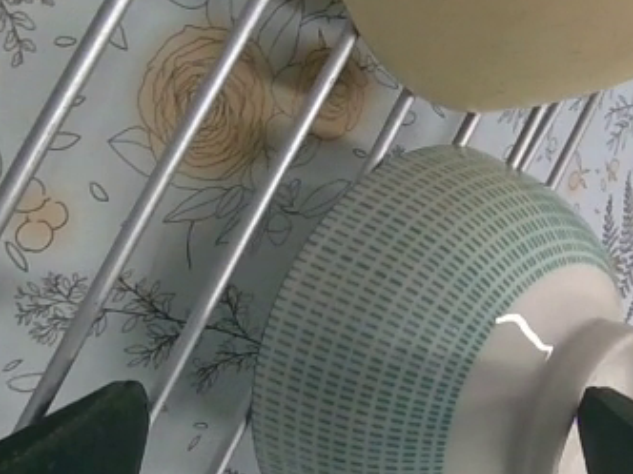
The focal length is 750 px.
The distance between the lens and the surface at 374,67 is 229 mm.
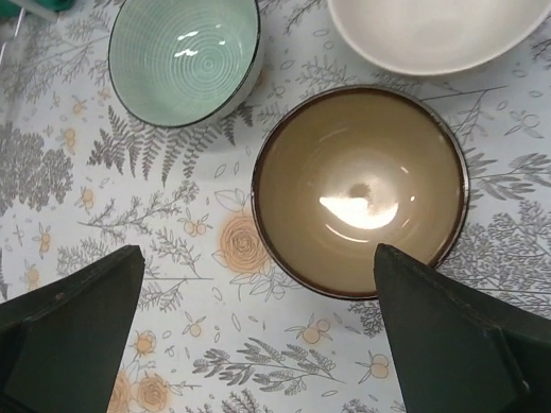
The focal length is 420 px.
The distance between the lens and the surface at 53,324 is 85 mm.
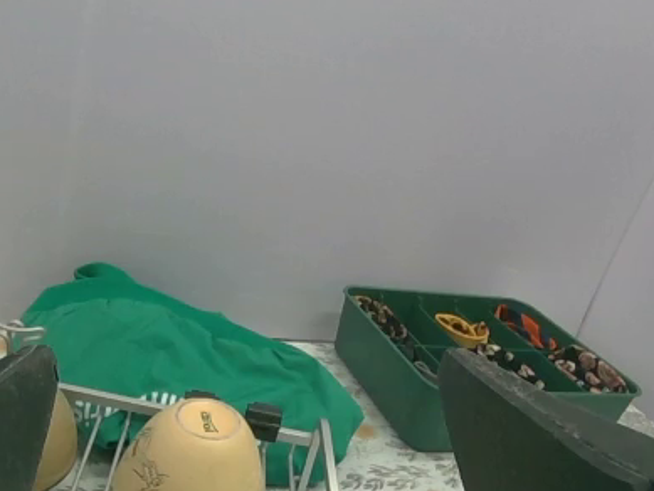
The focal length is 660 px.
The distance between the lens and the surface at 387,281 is 909 mm.
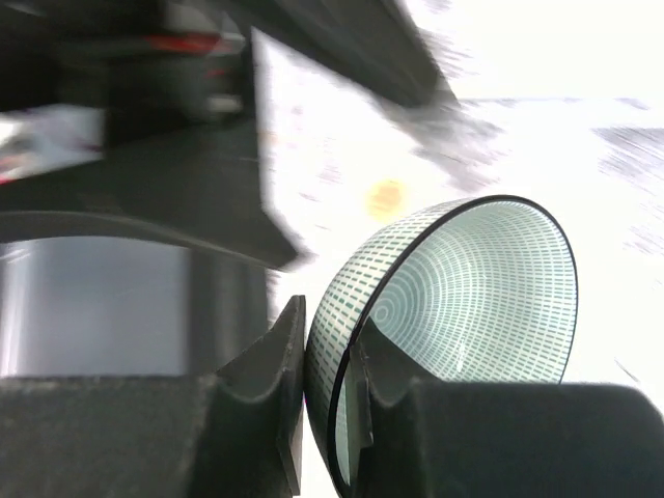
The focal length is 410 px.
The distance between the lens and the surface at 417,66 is 96 mm.
